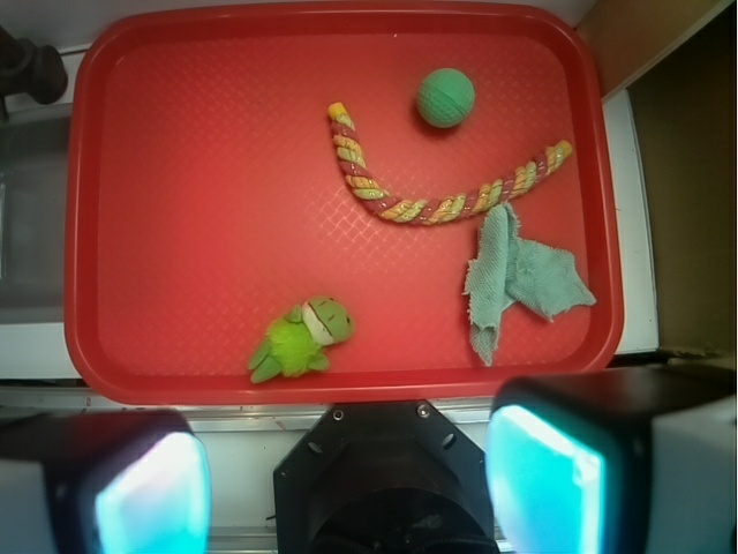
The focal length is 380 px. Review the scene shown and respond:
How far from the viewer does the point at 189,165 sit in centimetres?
28.4

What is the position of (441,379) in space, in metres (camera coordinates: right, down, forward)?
(0.064, 0.068, 0.267)

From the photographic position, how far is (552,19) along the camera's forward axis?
285 mm

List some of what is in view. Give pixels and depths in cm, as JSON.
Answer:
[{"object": "tray", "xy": [149, 173], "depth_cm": 28.3}, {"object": "green ball", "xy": [445, 98], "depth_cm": 26.1}]

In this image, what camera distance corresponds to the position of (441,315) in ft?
0.917

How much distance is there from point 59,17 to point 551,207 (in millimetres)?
417

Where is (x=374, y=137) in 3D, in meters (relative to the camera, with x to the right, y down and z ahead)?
(0.018, -0.110, 0.288)

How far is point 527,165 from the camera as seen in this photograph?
0.278 metres

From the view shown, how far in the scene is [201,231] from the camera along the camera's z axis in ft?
0.922

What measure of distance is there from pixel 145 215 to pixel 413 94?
0.739 feet

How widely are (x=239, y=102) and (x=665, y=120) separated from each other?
1.067 ft

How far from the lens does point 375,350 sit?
276mm

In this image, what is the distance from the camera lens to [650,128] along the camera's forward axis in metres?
0.278

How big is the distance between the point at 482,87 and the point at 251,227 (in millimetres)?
212

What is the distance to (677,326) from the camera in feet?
0.888
